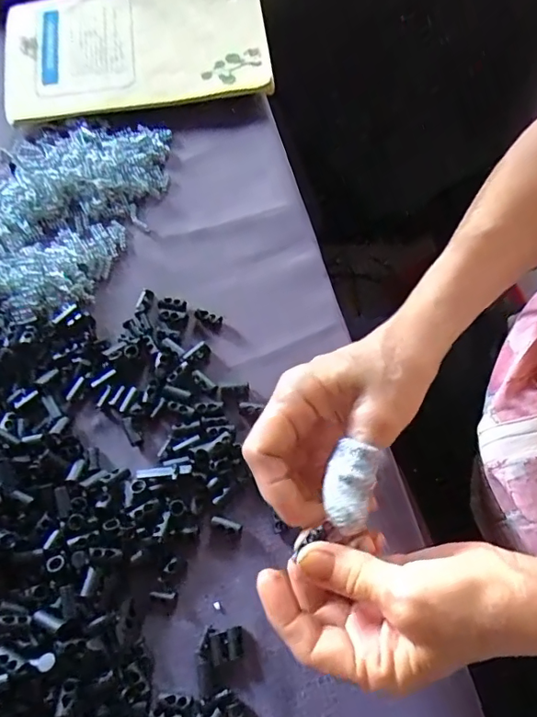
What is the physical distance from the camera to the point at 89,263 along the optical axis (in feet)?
1.275

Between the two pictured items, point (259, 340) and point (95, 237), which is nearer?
point (259, 340)

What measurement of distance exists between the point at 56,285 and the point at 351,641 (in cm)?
29.8

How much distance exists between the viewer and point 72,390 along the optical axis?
34.9 cm

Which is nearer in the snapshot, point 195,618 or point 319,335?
point 195,618

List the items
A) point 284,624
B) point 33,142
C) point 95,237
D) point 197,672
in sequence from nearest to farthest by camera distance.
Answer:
1. point 284,624
2. point 197,672
3. point 95,237
4. point 33,142

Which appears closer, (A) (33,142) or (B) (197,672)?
(B) (197,672)

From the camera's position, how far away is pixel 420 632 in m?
0.195

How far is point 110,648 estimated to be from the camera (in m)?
0.276

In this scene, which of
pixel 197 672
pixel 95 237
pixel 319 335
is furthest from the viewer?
pixel 95 237

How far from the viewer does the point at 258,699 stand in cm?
26.8

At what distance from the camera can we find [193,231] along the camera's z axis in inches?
15.62

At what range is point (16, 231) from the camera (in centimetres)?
40.1

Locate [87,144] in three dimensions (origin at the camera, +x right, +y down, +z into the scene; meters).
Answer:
(-0.135, -0.159, 0.428)

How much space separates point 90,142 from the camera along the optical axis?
0.431 m

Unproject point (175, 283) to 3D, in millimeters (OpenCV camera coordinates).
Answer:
(-64, -50, 379)

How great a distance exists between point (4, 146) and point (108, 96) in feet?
0.302

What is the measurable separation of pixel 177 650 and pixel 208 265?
0.253 meters

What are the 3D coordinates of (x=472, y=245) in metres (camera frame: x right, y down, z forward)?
(0.118, -0.064, 0.296)

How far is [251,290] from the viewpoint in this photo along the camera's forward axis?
37.5 centimetres

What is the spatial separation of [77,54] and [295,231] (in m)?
0.236

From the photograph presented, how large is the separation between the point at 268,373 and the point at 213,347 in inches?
1.64

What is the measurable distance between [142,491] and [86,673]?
100mm
